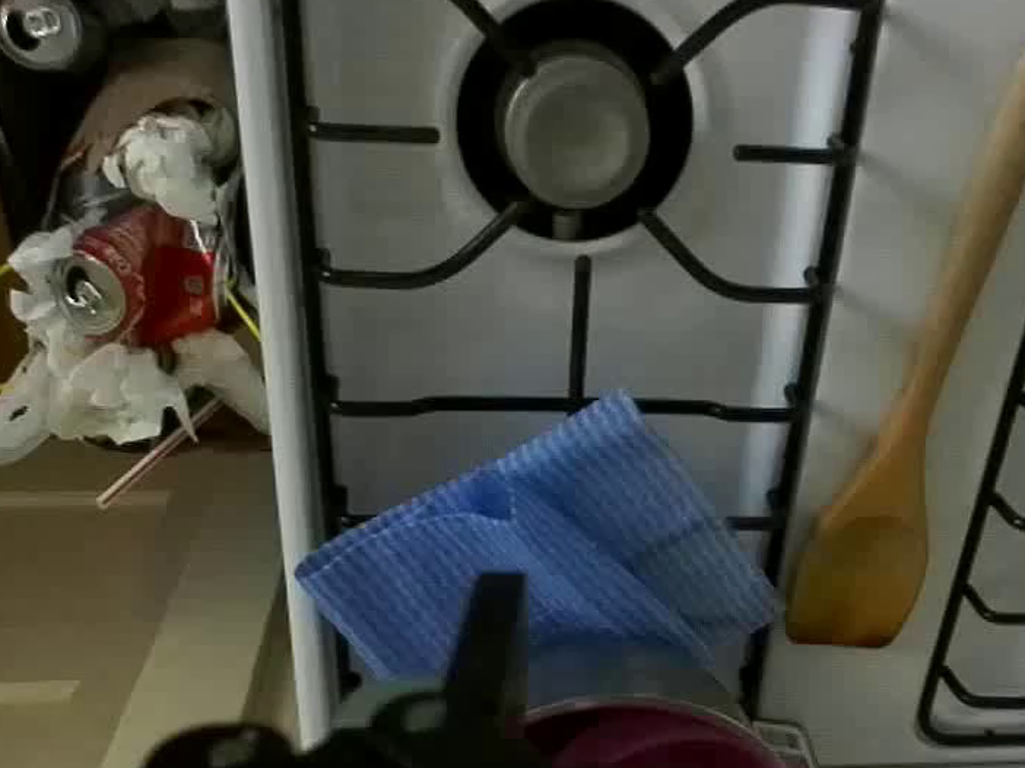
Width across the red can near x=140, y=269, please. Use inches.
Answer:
3.7
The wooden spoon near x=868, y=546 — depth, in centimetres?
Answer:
54.5
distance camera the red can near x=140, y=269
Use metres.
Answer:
0.666
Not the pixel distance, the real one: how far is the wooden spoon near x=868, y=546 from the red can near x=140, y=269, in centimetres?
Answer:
47.0
